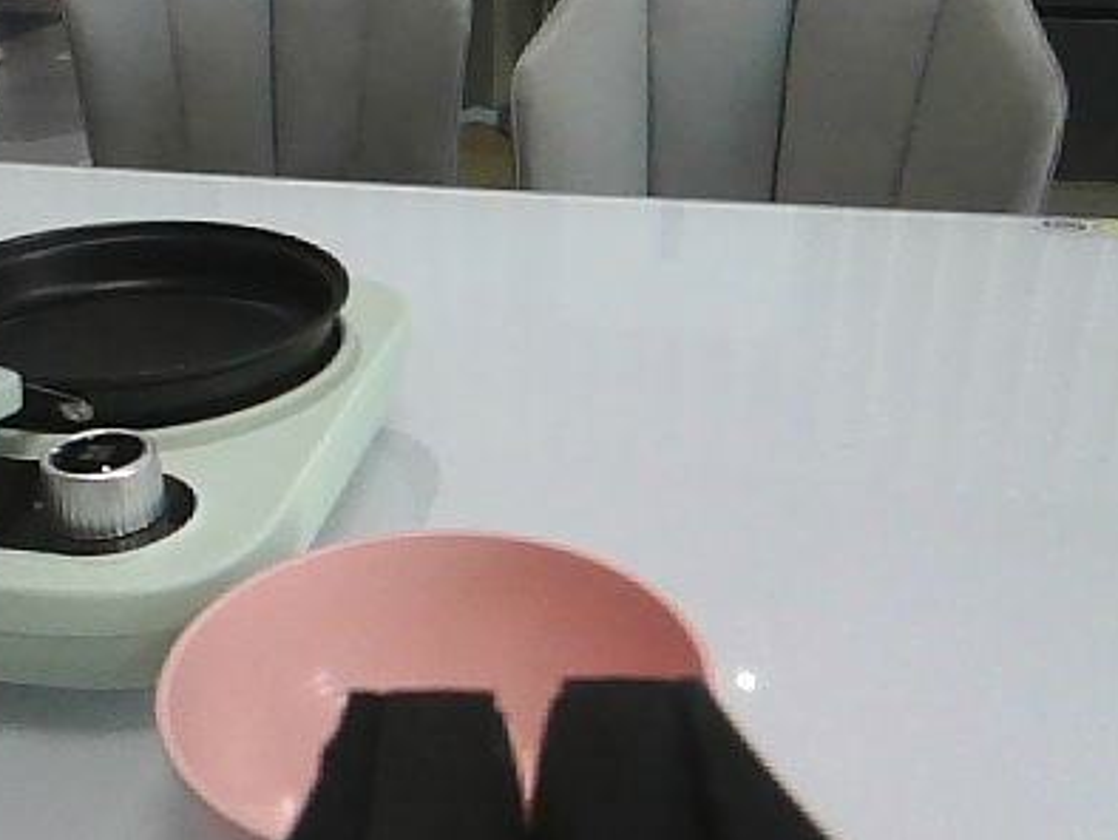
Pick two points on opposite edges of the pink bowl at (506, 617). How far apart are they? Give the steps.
True size ~ 13.0 cm
Edges: (171, 756), (647, 587)
Size in the image = sqrt((647 - 171)**2 + (756 - 587)**2) = 505 px
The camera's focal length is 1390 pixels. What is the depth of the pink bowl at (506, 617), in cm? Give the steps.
Depth = focal length * true size / size in the image = 1390 * 13.0 / 505 = 35.8 cm
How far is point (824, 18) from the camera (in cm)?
127.7
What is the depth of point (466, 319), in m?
0.704
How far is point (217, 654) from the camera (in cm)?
35.4
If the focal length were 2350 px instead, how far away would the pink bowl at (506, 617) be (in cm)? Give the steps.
Depth = focal length * true size / size in the image = 2350 * 13.0 / 505 = 60.5 cm
